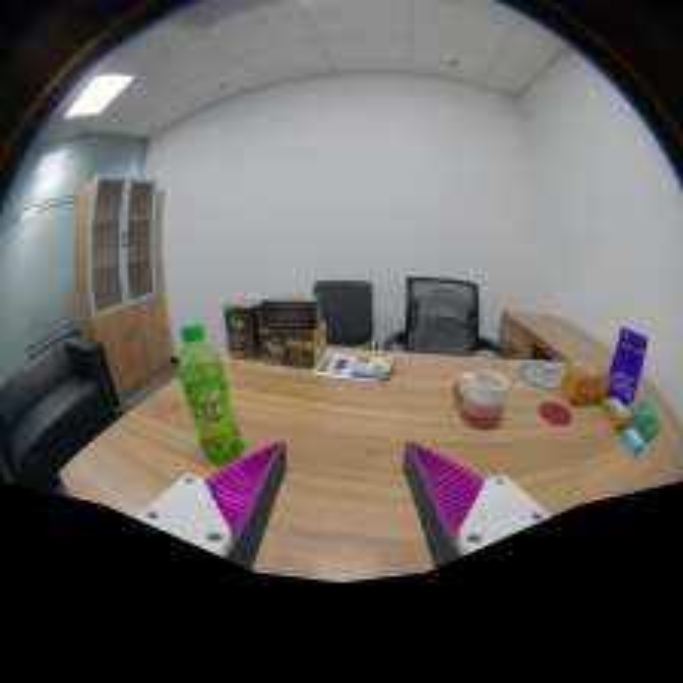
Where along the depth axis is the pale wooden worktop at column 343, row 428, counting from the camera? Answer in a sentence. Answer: The pale wooden worktop at column 343, row 428 is at a depth of 43 cm.
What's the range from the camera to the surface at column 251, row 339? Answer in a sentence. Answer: Relative to the camera, the surface at column 251, row 339 sits at a depth of 67 cm.
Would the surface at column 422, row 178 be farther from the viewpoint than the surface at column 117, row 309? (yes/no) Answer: No
